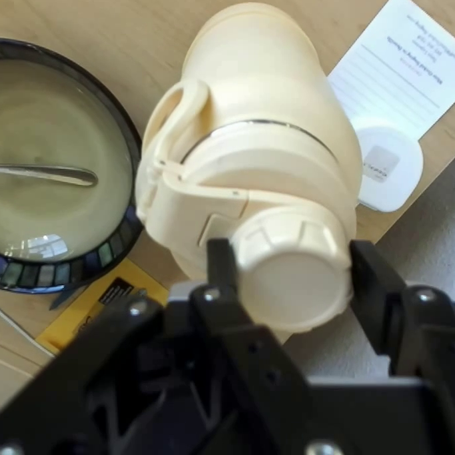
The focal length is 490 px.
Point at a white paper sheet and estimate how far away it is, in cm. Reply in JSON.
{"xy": [406, 70], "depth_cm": 37.7}
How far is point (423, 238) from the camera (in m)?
0.528
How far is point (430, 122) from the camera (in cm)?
39.2
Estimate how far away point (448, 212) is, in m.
0.514
